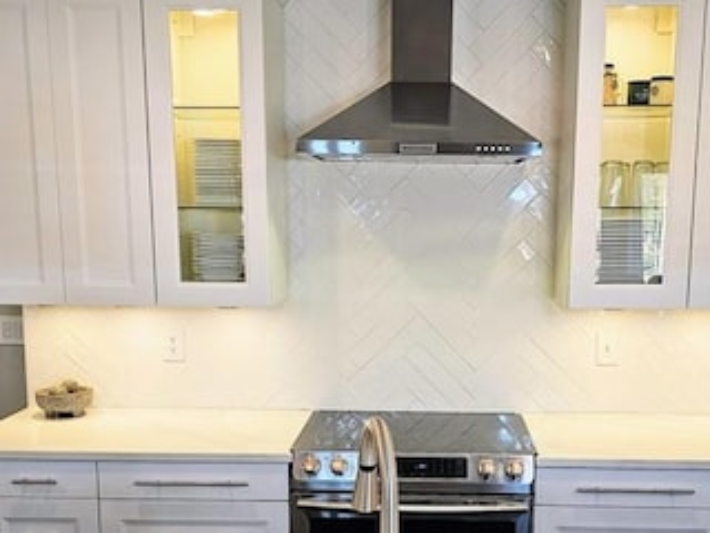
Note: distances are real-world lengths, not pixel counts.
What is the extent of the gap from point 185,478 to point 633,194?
182 cm

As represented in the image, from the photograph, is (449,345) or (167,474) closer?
(167,474)

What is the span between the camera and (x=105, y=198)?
3.04 metres

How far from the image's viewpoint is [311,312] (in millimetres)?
3362

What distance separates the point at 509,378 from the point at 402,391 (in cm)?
43

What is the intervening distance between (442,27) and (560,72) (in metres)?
0.48

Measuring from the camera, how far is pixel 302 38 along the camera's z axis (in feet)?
11.0

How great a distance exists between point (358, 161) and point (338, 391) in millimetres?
905

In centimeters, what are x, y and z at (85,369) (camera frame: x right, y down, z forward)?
(-108, 42, 342)

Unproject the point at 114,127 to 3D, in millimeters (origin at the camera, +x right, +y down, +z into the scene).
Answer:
(-828, -467, 3030)

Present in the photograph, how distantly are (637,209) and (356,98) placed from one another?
1140mm

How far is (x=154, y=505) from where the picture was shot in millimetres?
2785

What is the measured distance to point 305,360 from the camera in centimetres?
336

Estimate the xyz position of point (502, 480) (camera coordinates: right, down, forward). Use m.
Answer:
(0.48, 0.69, 2.65)

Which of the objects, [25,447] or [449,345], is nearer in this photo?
[25,447]

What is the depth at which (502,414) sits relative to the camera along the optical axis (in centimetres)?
324

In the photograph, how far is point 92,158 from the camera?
3.04 meters

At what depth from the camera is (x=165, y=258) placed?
304 centimetres

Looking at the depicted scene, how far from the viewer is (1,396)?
3664 mm

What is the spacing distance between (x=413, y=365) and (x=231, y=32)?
1385 mm
